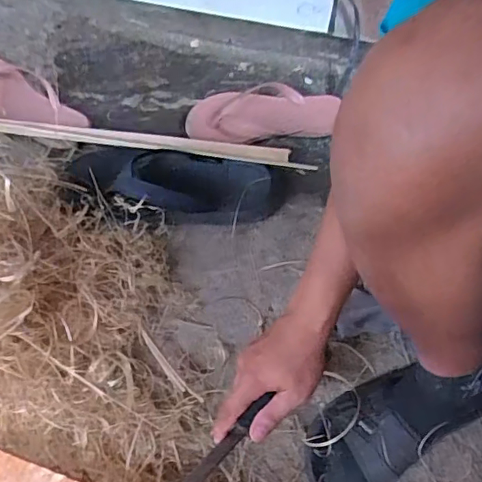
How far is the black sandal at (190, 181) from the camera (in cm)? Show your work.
Opposite edges: (66, 171), (282, 204)
Actual size ≈ 29.9 cm
Size in the image = √((282 − 66)² + (204 − 171)²) = 219 px
Focal length ≈ 530 px
Depth = focal length × actual size / size in the image = 530 × 29.9 / 219 = 72.4 cm
